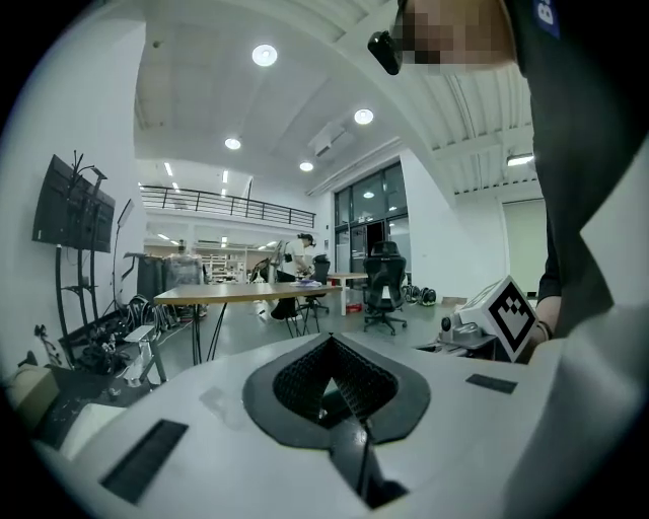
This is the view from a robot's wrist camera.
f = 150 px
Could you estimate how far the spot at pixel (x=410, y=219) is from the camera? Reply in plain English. The range from the camera to the spot at pixel (x=410, y=219) is 391.3 centimetres.
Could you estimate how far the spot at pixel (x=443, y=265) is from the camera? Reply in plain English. The range from the camera to the spot at pixel (x=443, y=265) is 325.5 centimetres.
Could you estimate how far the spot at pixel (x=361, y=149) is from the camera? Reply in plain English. The range from the camera to the spot at pixel (x=361, y=149) is 481.8 centimetres.
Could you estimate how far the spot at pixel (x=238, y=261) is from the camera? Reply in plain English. The range from the camera to the spot at pixel (x=238, y=261) is 557.0 centimetres.
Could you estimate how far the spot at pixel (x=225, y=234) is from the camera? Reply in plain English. The range from the camera to the spot at pixel (x=225, y=234) is 509.2 centimetres.
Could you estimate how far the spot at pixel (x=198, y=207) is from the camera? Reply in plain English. The range from the camera to the spot at pixel (x=198, y=207) is 444.3 centimetres.
